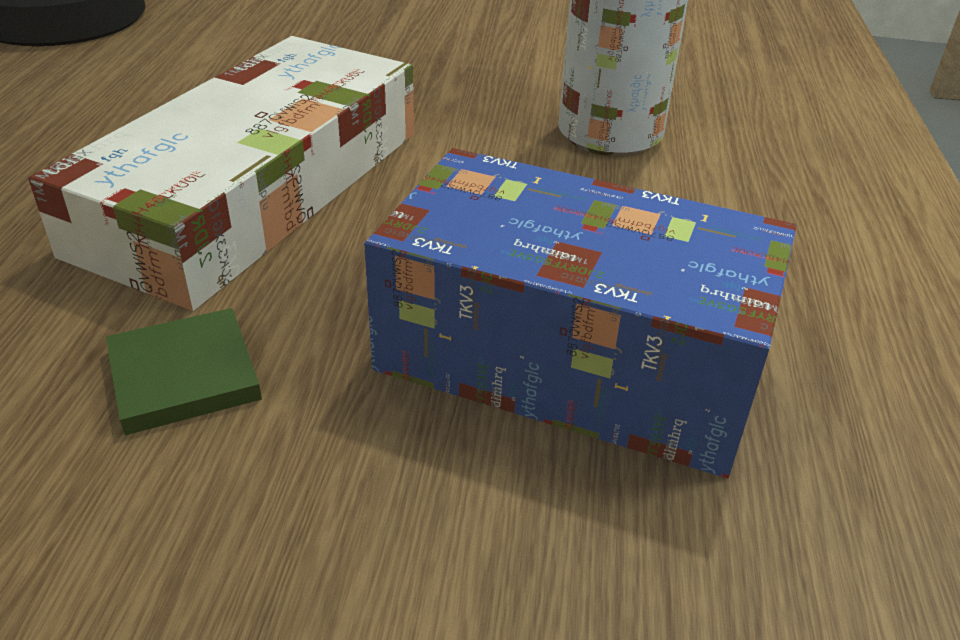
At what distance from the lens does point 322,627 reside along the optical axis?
0.289 m

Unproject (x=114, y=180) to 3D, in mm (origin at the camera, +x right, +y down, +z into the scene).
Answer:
(-174, -66, 414)

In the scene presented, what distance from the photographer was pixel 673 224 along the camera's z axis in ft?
1.180

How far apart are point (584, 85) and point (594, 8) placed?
46 mm

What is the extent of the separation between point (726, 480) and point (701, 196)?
0.220 m

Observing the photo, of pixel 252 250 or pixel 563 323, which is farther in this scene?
pixel 252 250

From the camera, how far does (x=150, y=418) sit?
35.2 cm

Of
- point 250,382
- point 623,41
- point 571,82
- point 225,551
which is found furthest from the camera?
point 571,82

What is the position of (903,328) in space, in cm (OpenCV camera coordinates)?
(20.5, 0.4, 42.2)

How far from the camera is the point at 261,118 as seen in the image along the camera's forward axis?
0.469 meters

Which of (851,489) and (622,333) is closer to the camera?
(622,333)

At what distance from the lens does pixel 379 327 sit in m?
0.368

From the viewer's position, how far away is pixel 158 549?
0.311 meters

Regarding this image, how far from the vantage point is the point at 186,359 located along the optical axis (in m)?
0.376

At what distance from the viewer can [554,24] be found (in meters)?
0.722

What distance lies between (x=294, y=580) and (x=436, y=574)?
0.049 meters

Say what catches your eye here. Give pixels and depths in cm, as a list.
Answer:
- box (579, 304): 32.1 cm

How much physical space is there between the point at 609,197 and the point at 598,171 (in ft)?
0.534
